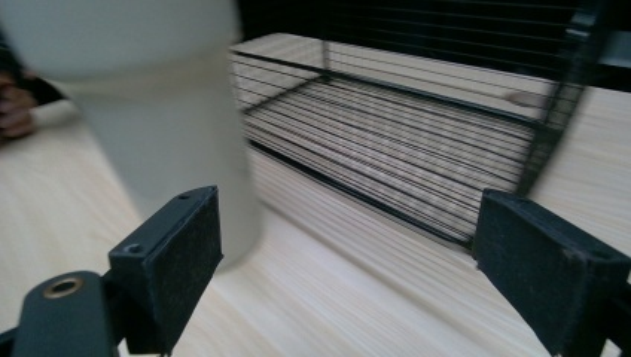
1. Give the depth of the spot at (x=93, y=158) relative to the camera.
Around 35.5 centimeters
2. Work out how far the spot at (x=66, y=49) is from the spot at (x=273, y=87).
Around 37.9 centimeters
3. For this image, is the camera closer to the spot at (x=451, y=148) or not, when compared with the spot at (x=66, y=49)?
Nope
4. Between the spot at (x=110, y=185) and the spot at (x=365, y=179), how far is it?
Around 24.4 centimeters
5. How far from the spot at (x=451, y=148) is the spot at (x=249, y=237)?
Around 21.6 centimeters
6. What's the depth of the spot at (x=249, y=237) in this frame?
Around 23.1 centimeters
